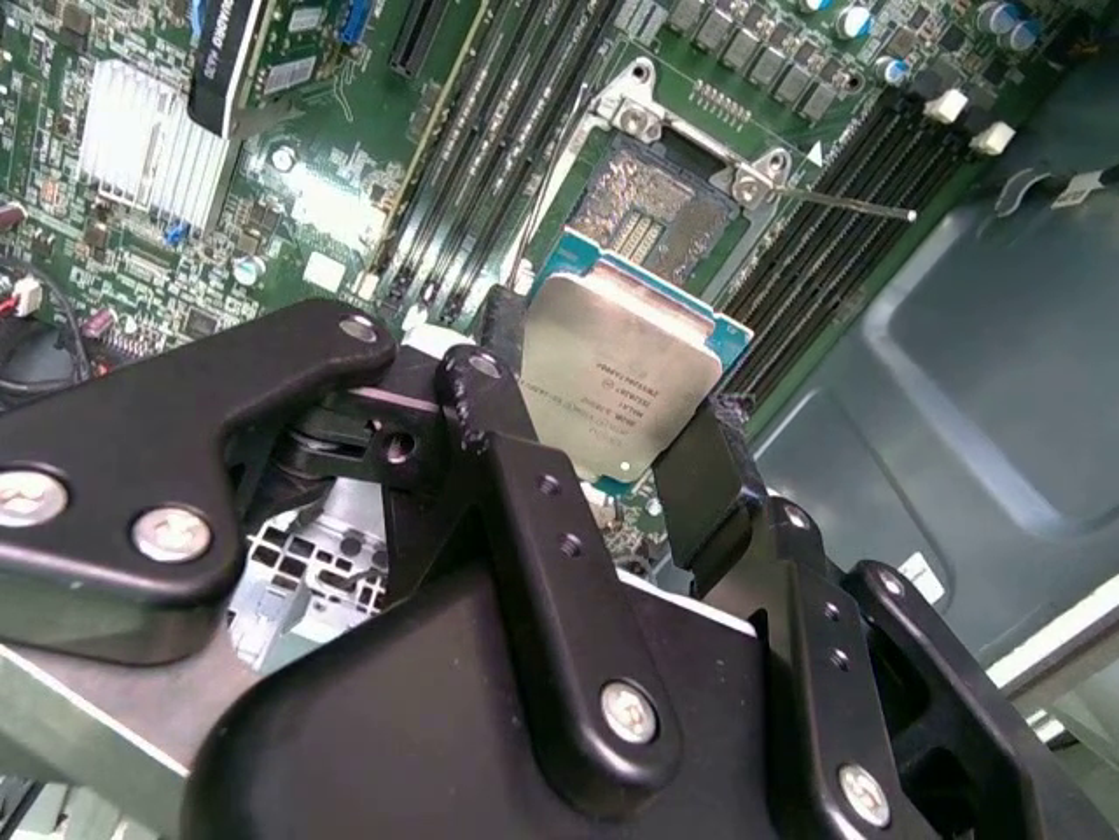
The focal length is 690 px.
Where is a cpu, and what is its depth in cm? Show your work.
Location: (623, 382)
Opposite edges: (525, 321), (692, 417)
Apparent size = √((692 − 525)² + (417 − 321)²) = 193 px
Physical size ≈ 4.2 cm
Depth = focal length × physical size / apparent size = 690 × 4.2 / 193 = 15.0 cm
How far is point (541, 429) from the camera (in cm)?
15.4
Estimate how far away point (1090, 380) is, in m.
0.172
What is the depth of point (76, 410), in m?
0.065
